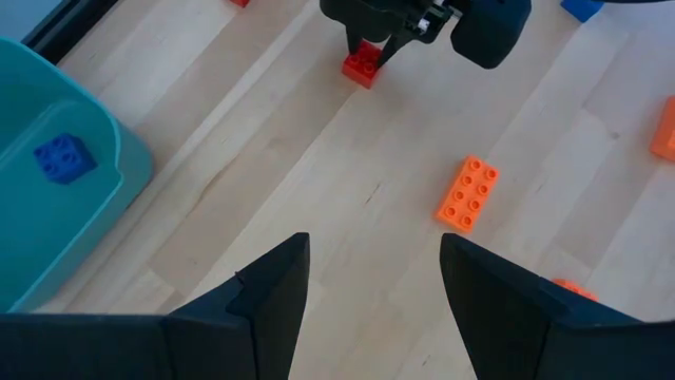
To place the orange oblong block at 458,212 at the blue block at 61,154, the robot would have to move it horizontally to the left in the image.
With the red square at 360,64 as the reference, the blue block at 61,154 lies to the left in the picture.
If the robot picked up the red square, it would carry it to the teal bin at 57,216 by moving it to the left in the frame.
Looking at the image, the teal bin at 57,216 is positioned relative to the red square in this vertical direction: down.
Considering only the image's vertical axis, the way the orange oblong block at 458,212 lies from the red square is down.
